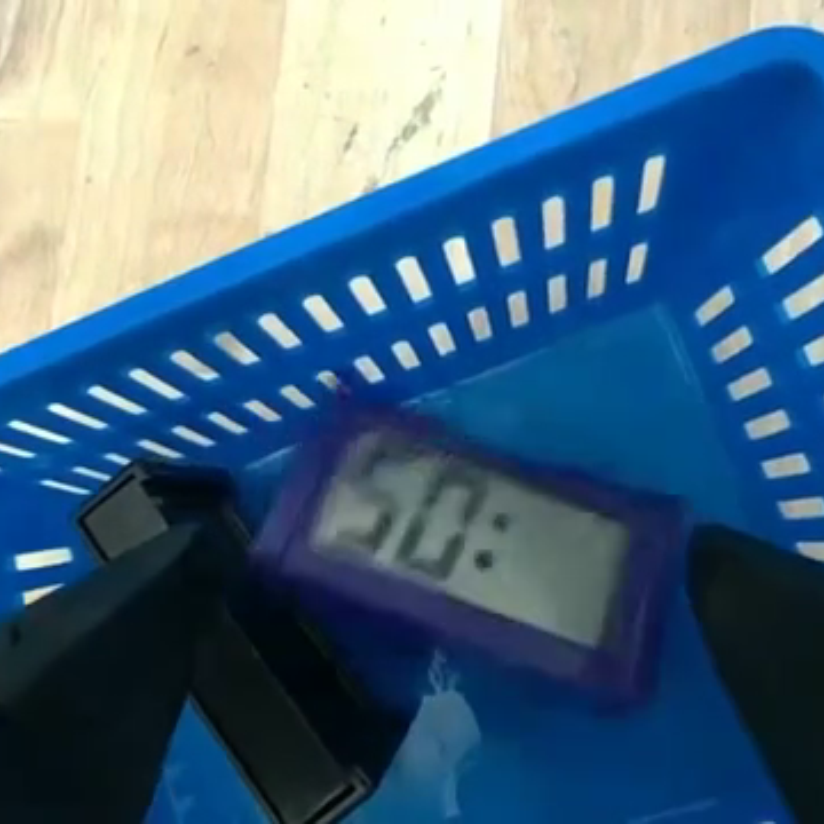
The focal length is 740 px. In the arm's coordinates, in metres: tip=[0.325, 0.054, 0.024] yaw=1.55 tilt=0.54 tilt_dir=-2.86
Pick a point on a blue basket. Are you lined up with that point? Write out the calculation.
Blue basket: at (660, 289)
Going straight down, the gripper lands at: (452, 547)
Gap right in the picture ≈ 0.037 m
Gap up in the picture ≈ 0.047 m
Picture right, in the arm's axes = (cos(yaw), sin(yaw)) = (cos(1.55), sin(1.55)) = (0.021, 1.000)
Picture up, in the arm's axes = (-sin(yaw), cos(yaw)) = (-1.000, 0.021)
Move = gap right × picture right + gap up × picture up = 0.037 × (0.021, 1.000) + 0.047 × (-1.000, 0.021) = (-0.046, 0.038) m
New position = tip + move = (0.325, 0.054) + (-0.046, 0.038) = (0.279, 0.092) m
Length of the move = √((-0.046)² + 0.038²) = 0.060 m
Lined up (within 0.02 m)? 0.060 ≥ 0.02, so no
